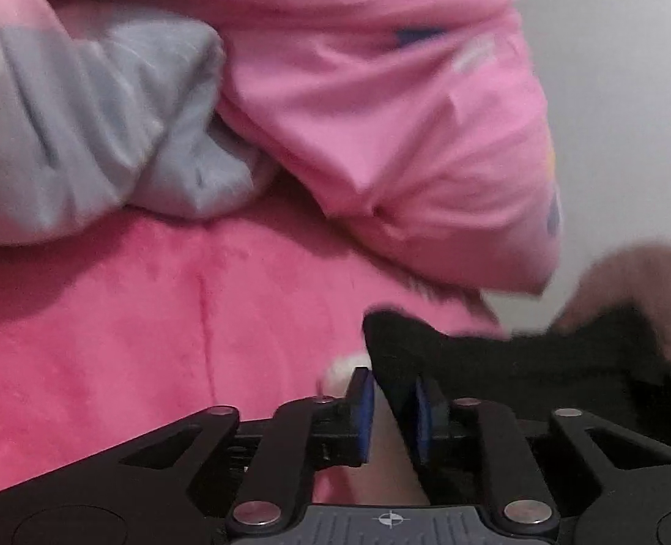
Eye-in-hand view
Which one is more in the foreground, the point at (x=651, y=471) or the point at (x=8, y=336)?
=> point at (x=651, y=471)
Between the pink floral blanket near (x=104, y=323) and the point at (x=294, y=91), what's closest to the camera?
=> pink floral blanket near (x=104, y=323)
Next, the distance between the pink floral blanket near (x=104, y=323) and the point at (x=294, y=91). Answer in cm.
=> 17.1
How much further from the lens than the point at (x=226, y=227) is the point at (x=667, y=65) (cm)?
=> 63.5
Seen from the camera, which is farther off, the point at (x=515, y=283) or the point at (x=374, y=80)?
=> point at (x=515, y=283)
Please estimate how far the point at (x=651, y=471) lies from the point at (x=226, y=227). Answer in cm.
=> 22.6
